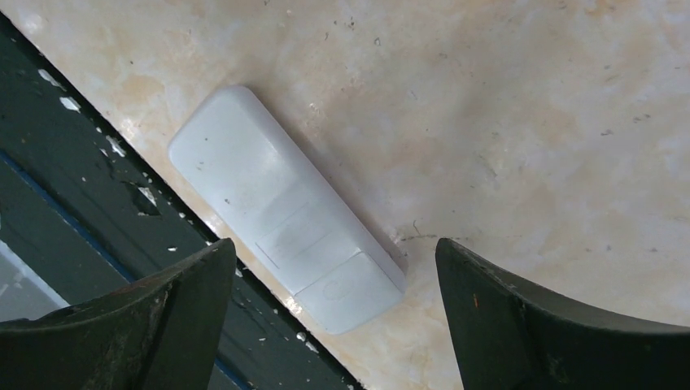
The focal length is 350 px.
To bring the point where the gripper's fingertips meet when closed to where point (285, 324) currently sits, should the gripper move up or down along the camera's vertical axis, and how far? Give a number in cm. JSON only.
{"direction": "down", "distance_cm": 5.6}

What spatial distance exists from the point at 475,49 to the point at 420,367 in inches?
6.80

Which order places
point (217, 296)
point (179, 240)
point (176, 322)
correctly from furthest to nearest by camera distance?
point (179, 240), point (217, 296), point (176, 322)

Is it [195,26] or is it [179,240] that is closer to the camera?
[195,26]

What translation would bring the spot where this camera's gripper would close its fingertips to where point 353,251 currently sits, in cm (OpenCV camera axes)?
(0.8, 0.5, 1.9)

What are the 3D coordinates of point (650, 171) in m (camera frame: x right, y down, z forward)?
(0.131, -0.011, 0.149)

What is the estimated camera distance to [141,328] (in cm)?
7.7

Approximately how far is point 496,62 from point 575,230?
8.6 cm

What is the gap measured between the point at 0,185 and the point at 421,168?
24.8cm

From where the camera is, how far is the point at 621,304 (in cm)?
17.0

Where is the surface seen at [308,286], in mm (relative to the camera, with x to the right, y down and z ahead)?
(-19, 45, 179)

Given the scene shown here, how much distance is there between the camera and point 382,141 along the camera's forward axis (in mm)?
166

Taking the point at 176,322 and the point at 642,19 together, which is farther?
the point at 642,19

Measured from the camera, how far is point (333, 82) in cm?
16.1

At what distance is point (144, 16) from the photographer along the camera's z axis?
167 mm

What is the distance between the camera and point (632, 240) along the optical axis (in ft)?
0.523

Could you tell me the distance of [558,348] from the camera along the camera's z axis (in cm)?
6.6

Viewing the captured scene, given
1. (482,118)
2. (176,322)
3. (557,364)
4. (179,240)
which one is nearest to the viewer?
(557,364)

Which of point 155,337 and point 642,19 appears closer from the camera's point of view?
point 155,337

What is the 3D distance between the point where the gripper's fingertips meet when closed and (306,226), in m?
0.025

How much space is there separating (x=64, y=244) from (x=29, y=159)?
54 mm

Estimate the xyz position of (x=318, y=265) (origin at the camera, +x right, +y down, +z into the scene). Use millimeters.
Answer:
(-13, 34, 174)

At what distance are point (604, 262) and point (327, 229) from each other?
0.436 ft

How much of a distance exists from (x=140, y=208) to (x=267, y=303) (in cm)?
9.2

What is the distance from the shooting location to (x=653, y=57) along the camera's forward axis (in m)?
0.136

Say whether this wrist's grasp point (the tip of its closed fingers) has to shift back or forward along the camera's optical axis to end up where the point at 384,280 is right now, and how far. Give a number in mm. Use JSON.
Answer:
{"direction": "forward", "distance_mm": 25}

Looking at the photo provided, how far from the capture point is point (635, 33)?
134 mm
